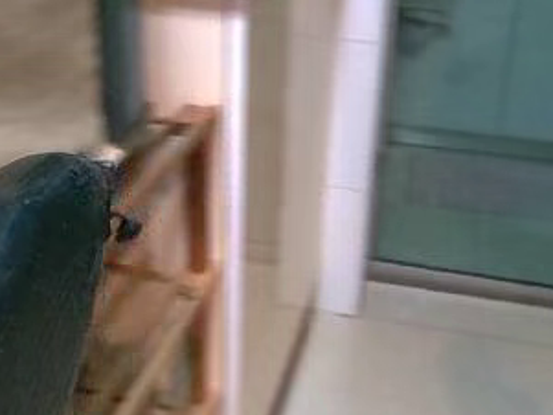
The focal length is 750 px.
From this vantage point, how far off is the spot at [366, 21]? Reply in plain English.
It's about 112.9 cm away.
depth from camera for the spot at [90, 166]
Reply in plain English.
9.6 cm, roughly.
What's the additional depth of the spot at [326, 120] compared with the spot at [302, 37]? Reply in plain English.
About 24.3 cm further away.
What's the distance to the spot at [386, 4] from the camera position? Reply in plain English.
It's about 112.6 cm away.
